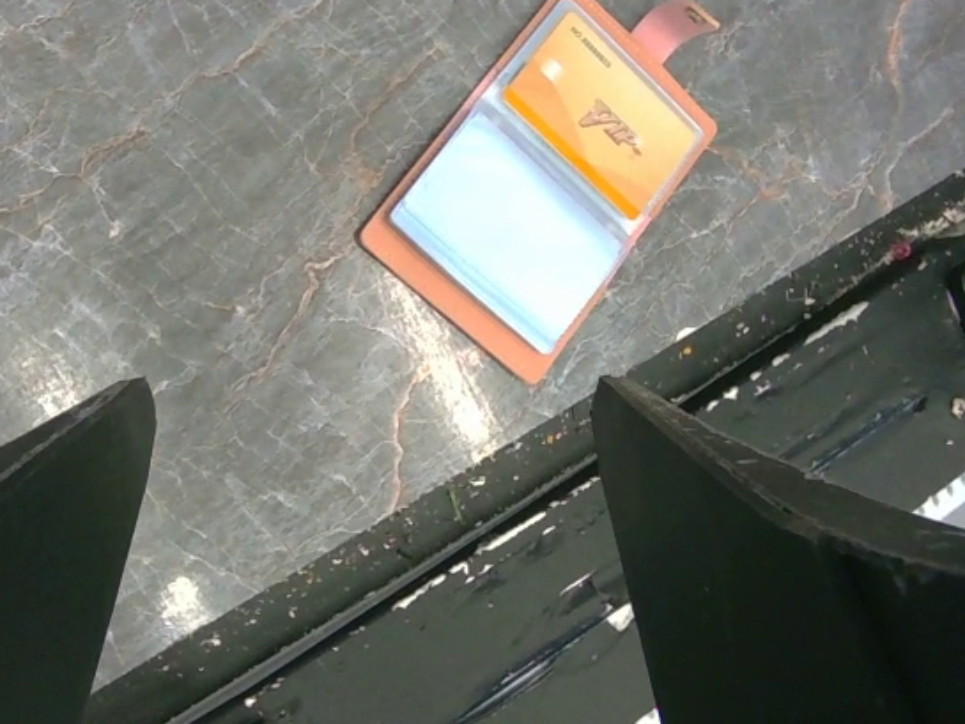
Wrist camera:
Suppose the orange-yellow credit card at [602, 114] stays put and the black rail at [751, 406] gets nudged away from it. Seen from the camera, does the black rail at [751, 406] slide left or right?
a: left
b: right
-> b
Suppose someone rolled the black rail at [751, 406] directly at the orange-yellow credit card at [602, 114]. Would it head toward the right or left of the photo?
a: right
b: left
-> b
